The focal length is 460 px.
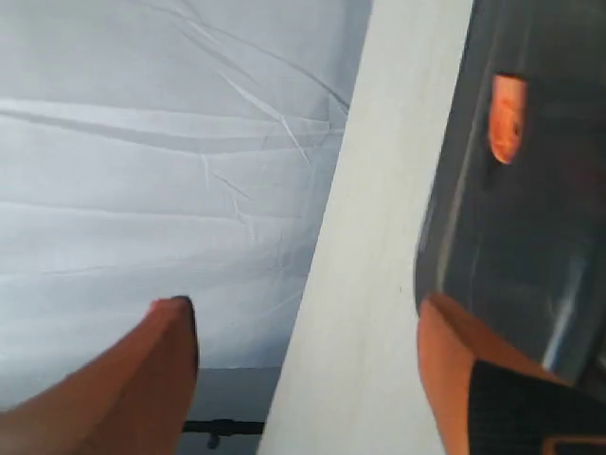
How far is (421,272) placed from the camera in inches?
15.39

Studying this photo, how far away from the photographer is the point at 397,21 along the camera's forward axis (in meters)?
0.50

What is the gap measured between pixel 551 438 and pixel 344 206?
20.61 inches

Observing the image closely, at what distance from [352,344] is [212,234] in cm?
28.3

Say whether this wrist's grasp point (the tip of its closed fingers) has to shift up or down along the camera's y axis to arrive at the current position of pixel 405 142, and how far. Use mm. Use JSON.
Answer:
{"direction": "up", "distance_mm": 94}

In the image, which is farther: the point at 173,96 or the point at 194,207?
the point at 194,207

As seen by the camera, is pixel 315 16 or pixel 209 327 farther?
pixel 209 327

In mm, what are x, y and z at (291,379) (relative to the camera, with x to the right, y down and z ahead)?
(-15, 254, 687)

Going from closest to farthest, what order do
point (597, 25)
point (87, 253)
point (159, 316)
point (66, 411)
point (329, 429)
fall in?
point (66, 411), point (159, 316), point (597, 25), point (329, 429), point (87, 253)

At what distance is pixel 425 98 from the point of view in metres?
0.43

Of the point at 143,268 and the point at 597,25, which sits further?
the point at 143,268

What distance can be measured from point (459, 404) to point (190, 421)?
2.700 ft

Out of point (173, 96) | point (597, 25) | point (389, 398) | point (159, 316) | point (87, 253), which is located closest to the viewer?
point (159, 316)

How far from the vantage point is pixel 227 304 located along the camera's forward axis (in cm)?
75.2

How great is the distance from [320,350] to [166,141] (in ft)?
1.11

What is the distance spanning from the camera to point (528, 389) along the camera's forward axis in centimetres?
7.4

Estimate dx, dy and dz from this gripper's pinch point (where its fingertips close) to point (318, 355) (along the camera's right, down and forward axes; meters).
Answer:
(0.020, 0.159, 0.480)

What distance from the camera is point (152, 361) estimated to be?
89mm

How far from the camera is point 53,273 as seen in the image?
0.65m

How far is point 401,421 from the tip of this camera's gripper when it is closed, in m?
0.33

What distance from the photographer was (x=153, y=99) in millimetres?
594

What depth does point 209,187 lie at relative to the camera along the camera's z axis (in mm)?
660

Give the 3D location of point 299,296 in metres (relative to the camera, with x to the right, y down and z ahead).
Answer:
(-0.003, 0.150, 0.780)

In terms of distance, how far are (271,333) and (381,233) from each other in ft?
1.30

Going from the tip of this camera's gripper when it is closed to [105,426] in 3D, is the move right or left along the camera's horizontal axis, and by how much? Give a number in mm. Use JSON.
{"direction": "left", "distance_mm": 30}

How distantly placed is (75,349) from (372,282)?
495mm

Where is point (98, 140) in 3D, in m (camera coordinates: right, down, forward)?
(-0.257, -0.083, 0.596)
